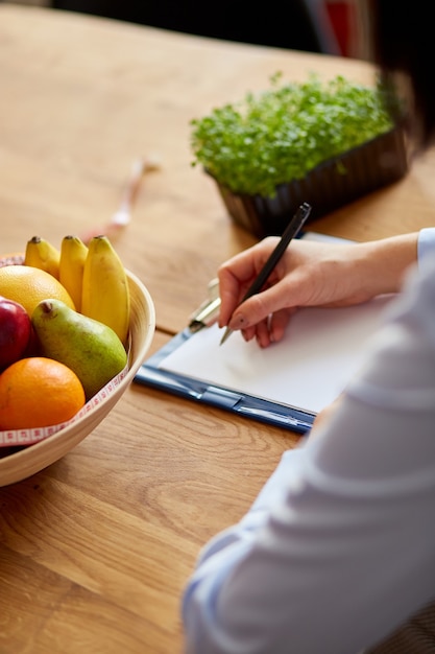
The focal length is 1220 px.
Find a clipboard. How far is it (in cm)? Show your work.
Position in the image: (266, 370)
Endpoints: (135, 380), (366, 347)
Size in the image = √((366 - 135)² + (380 - 347)²) = 233 px
Real size ≈ 21.2 cm
Depth = focal length · real size / size in the image = 1220 · 21.2 / 233 = 111.0 cm
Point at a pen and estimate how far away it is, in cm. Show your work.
Position in the image: (275, 256)
Endpoints: (219, 344), (308, 204)
Size in the image = √((308 - 219)² + (344 - 204)²) = 166 px
Real size ≈ 15.4 cm
Depth = focal length · real size / size in the image = 1220 · 15.4 / 166 = 113.2 cm
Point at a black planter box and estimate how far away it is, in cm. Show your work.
Position in the image: (323, 186)
Endpoints: (236, 222), (407, 150)
Size in the image = √((407 - 236)² + (222 - 150)²) = 186 px
Real size ≈ 19.8 cm
Depth = focal length · real size / size in the image = 1220 · 19.8 / 186 = 129.9 cm
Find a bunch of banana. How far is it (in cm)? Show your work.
Position in the image: (88, 277)
Endpoints: (33, 236), (129, 316)
Size in the image = √((129 - 33)² + (316 - 236)²) = 125 px
Real size ≈ 10.9 cm
Depth = focal length · real size / size in the image = 1220 · 10.9 / 125 = 106.4 cm
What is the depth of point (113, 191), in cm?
143.8
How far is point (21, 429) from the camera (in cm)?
95.5
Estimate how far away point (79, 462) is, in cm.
104.4
